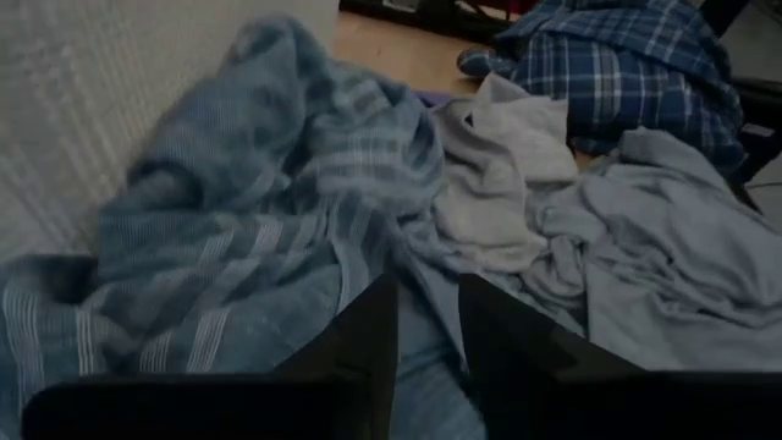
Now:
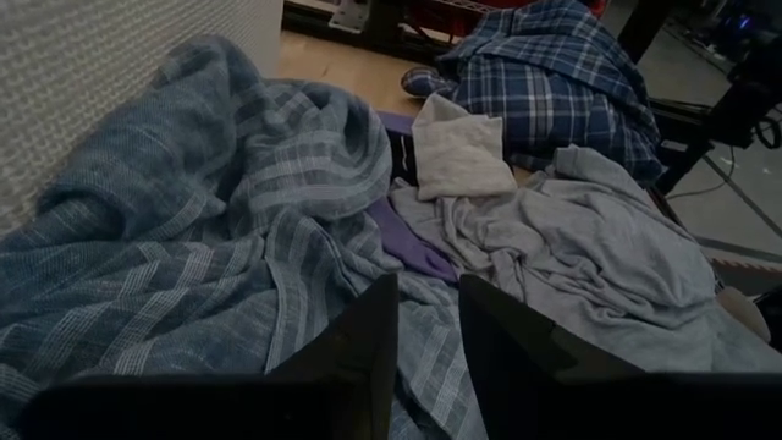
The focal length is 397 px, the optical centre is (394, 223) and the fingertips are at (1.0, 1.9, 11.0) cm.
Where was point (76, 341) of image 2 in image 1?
[163, 302]
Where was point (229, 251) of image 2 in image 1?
[296, 226]
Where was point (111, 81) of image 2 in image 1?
[191, 57]
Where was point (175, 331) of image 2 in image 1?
[249, 299]
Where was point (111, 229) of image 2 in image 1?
[193, 199]
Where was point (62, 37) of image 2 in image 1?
[152, 14]
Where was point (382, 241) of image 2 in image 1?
[437, 227]
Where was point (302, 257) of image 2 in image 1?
[362, 235]
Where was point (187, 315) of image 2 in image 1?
[260, 285]
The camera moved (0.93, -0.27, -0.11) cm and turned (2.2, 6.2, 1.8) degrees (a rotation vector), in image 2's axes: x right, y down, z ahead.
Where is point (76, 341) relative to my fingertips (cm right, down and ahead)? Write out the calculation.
In image 1: (163, 302)
Lens distortion: small, but the shift is too small to rely on once the turn is undone
Estimated depth: about 11.9 cm
Right of the camera: about -9.7 cm
Down from the camera: about 3.6 cm
Offset = (right, down, depth) - fingertips = (-9.7, 3.6, 11.9) - (1.0, 1.9, 11.0) = (-10.7, 1.7, 0.9) cm
Between the fingers? no
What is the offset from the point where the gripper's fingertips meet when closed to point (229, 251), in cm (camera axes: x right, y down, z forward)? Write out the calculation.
In image 1: (296, 226)
Lens distortion: small
Corrected for the turn = (296, 226) rotated by (-2.2, -6.2, -1.8) degrees = (249, 246)
Disparity in x = 249 - 229 = 20 px
Pixels from centre = 249 - 394 = -145 px
Depth = (focal length * move right - pixels from centre * move ahead) / disparity = (397 * 0.93 - (-145) * (-0.11)) / 20 = (369.21 - 15.95) / 20 = 353.26 / 20 = 17.7 cm
Right of the camera = (x - centre x) * depth / focal length = (229 - 394) * 17.7 / 397 = -7.4 cm
Down from the camera = (y - centre y) * depth / focal length = (251 - 223) * 17.7 / 397 = 1.2 cm
Offset = (right, down, depth) - fingertips = (-7.4, 1.2, 17.7) - (1.0, 1.9, 11.0) = (-8.4, -0.7, 6.7) cm
Between the fingers? no
